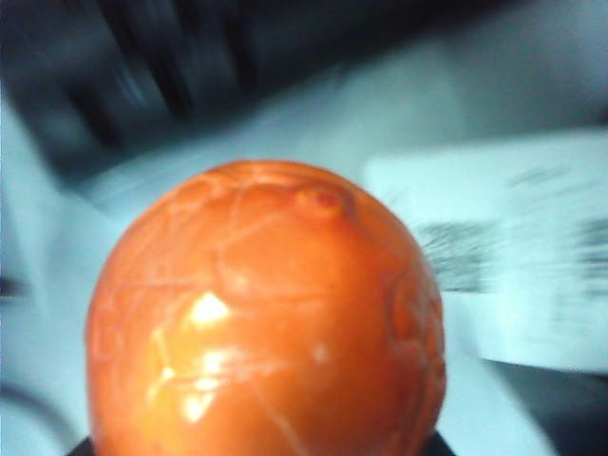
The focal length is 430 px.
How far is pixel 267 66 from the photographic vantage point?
14.4 cm

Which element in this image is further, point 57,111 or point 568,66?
point 568,66

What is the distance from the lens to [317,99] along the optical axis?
0.175 meters

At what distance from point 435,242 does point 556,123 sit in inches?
3.02

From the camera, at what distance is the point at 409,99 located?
18.2 cm

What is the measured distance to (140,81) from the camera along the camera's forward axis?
0.132 metres

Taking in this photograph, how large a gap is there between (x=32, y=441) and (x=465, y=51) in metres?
0.233

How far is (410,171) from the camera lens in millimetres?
184

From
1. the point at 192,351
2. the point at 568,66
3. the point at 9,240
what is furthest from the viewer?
the point at 568,66

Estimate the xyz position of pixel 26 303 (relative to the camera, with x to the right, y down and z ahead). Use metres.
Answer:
(-0.106, 0.028, 0.161)

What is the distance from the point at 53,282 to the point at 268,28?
0.395 ft

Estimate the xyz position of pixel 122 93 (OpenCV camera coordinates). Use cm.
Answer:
(-5.8, -4.1, 13.2)

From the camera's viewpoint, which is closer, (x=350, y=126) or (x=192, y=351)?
(x=192, y=351)

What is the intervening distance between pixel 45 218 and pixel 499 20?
200 millimetres

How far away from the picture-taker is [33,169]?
0.158 meters

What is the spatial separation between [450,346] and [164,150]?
14.7 cm

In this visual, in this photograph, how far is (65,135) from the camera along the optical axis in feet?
0.433

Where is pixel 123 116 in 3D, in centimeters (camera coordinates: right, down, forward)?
(-5.9, -3.5, 13.5)

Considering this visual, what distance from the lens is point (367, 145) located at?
0.591 feet

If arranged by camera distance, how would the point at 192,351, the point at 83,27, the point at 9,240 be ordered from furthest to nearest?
the point at 9,240, the point at 83,27, the point at 192,351

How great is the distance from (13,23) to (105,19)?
0.026m

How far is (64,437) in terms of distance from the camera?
0.545 feet

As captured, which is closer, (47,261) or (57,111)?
(57,111)
